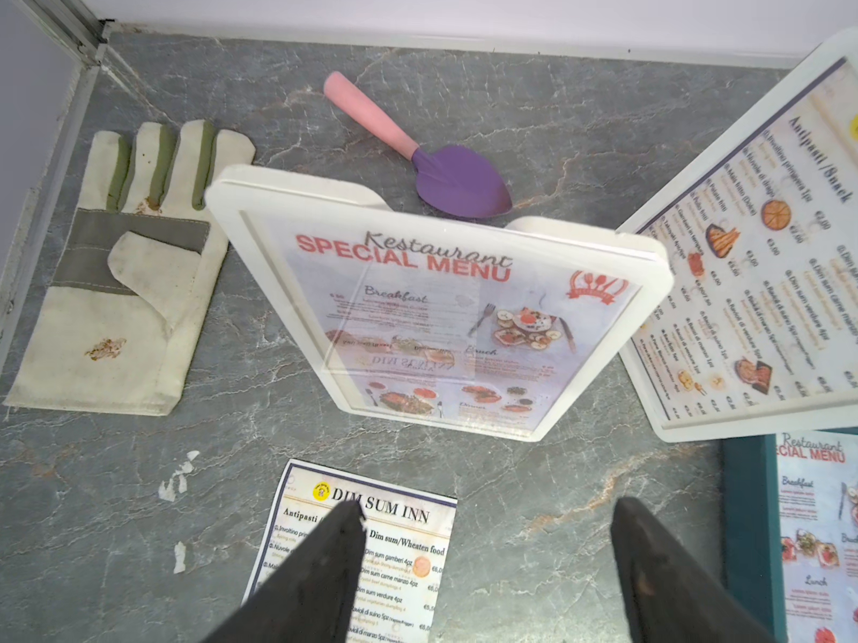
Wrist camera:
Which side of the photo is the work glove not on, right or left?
right
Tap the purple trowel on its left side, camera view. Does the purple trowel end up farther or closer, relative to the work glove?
farther
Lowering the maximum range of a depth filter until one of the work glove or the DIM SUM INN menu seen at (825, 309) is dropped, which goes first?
the work glove
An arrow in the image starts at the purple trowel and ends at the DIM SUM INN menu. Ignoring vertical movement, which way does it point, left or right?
right
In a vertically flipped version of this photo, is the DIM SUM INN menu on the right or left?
right
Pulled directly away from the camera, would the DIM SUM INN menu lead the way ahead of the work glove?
no
